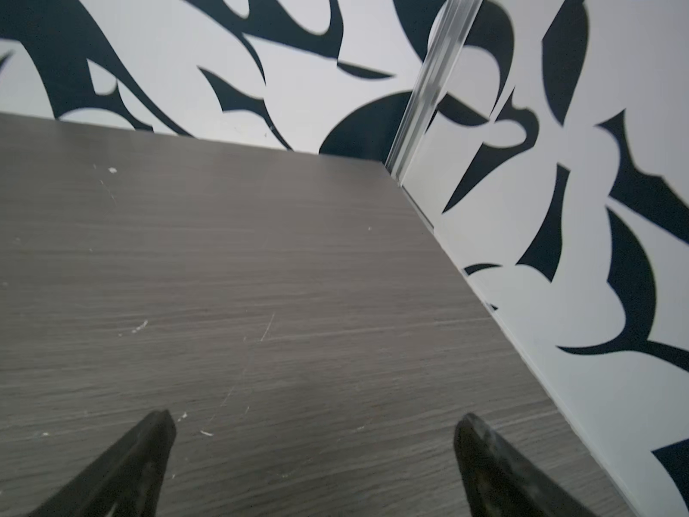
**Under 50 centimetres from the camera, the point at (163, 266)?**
Yes

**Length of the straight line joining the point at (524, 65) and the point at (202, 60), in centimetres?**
40.7

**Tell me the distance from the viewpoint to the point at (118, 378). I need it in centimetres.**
17.3

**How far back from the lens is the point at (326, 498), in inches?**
6.4

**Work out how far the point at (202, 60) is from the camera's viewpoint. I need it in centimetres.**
38.6

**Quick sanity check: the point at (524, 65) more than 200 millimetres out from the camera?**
Yes

